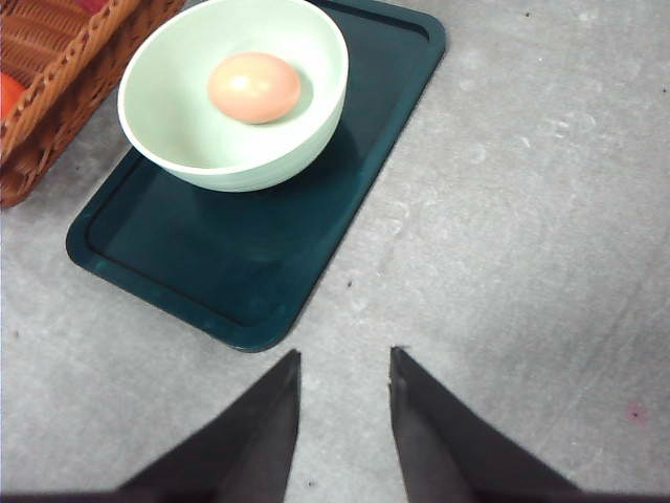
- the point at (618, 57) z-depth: 32.1 cm.
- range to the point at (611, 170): 28.8 cm.
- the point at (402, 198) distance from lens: 29.7 cm.
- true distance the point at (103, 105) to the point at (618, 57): 36.8 cm.
